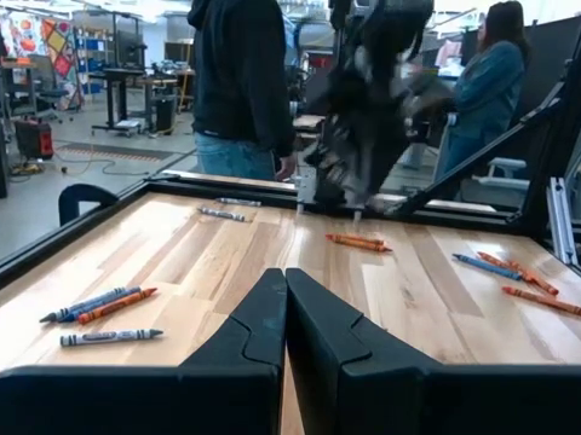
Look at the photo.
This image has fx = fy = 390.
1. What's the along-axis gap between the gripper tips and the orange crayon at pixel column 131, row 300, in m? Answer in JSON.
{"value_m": 0.277}
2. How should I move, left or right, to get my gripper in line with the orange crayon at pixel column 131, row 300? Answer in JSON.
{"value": "left"}
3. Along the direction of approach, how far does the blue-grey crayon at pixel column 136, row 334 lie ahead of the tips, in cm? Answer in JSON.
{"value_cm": 21.8}
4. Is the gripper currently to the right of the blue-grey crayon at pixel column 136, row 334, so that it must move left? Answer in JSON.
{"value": true}
